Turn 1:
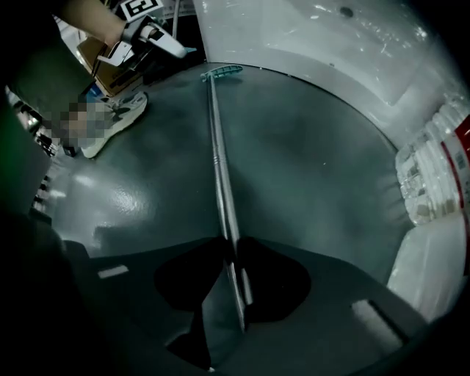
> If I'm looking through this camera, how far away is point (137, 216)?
I'd say 0.135 m.
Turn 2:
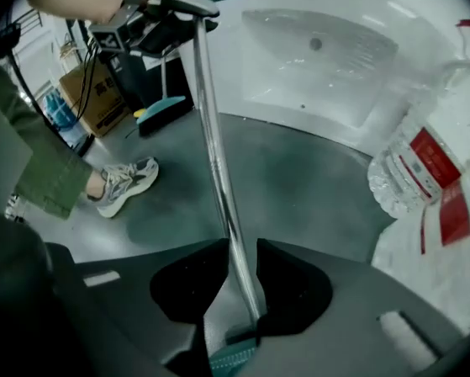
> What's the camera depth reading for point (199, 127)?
Roughly 0.499 m from the viewpoint.
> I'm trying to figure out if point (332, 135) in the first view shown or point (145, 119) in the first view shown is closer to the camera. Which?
Point (332, 135) in the first view shown, I think.
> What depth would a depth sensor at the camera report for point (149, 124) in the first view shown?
Around 0.196 m.
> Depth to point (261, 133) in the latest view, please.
The camera is 0.445 m from point (261, 133) in the latest view.
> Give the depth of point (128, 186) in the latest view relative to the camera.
Its depth is about 0.329 m.
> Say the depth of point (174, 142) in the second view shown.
The depth is 0.469 m.
